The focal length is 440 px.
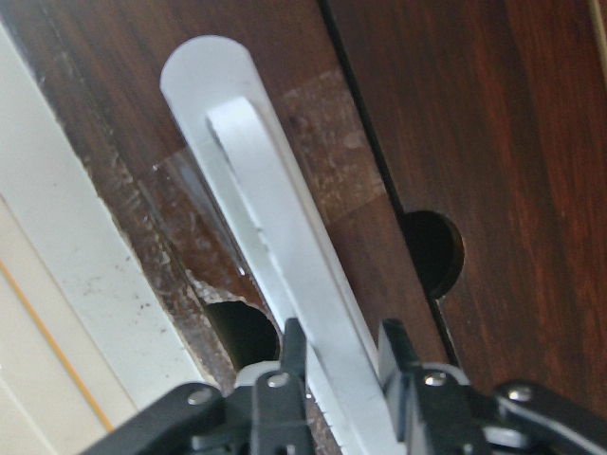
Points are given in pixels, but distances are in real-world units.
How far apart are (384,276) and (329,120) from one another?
62 mm

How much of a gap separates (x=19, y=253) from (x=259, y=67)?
99 mm

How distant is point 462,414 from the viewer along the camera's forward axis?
8.8cm

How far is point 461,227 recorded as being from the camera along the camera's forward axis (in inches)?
6.83

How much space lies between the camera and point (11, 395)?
0.508ft

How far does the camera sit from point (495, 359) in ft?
0.624

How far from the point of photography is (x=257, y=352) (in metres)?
0.168

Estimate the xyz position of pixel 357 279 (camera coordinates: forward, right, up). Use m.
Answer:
(0.167, 0.017, -0.020)

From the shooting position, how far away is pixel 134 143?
0.140 metres

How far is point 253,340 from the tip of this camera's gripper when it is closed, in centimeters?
3.4

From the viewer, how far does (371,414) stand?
5.46 inches

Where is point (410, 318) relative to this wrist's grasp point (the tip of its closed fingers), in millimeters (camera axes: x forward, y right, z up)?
(17, 28, 2)

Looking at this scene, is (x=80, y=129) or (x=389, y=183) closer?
(x=80, y=129)

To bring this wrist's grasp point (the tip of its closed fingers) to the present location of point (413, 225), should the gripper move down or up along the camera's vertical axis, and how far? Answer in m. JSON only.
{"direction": "up", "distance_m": 0.039}

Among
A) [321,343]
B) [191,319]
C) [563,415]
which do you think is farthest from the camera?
[191,319]

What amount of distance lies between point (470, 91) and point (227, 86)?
0.292ft

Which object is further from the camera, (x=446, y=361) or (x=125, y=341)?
(x=446, y=361)

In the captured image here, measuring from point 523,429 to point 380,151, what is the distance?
0.320ft

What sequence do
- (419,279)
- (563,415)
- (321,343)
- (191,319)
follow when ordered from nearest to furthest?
(563,415) → (321,343) → (191,319) → (419,279)

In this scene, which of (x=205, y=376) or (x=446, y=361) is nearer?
(x=205, y=376)

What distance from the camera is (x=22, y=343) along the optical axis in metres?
0.152

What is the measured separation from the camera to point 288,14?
0.143 metres

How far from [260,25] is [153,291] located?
95 mm

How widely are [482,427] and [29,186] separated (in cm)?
14.4

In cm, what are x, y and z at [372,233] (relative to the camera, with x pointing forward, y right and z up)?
(16.5, 2.3, -0.3)

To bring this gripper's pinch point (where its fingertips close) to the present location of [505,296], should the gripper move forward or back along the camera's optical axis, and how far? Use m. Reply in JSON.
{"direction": "forward", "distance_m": 0.025}

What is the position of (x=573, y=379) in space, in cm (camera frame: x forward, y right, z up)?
(20.2, 12.0, -7.0)
